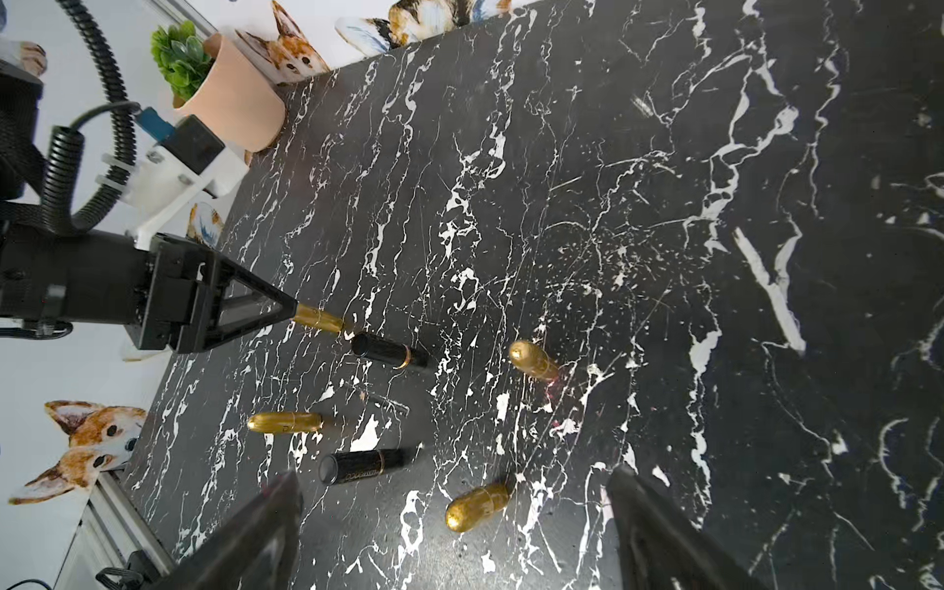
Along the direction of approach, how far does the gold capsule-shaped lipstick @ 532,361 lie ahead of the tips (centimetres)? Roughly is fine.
Measured along the approach axis, the fingertips are short of the gold capsule-shaped lipstick @ 532,361 by 10 cm.
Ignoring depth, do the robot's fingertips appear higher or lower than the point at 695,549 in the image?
The robot's fingertips are higher in the image.
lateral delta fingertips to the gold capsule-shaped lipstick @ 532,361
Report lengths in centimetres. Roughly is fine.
Lining my fingers up with the gold capsule-shaped lipstick @ 532,361 takes a sideways move of 4 cm to the right.
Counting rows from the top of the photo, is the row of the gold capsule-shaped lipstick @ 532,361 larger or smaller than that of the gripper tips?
The row number is smaller for the gold capsule-shaped lipstick @ 532,361.
